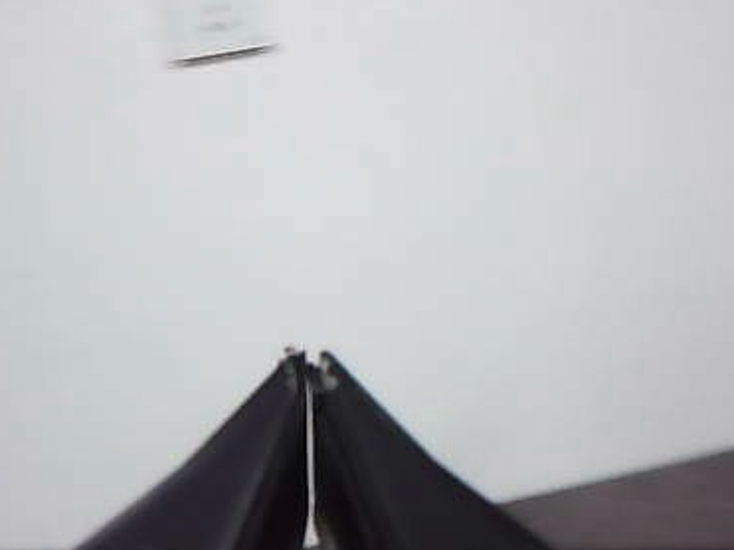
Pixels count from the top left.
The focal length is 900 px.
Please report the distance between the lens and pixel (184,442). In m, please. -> Roughly 0.809 metres.
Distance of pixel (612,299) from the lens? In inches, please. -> Roughly 34.3 inches.
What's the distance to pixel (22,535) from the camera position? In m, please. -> Roughly 0.795 metres.
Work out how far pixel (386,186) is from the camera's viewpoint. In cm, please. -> Roughly 80.3 centimetres.
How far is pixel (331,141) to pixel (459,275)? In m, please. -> Roughly 0.172 metres.
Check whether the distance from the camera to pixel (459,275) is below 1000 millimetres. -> Yep.
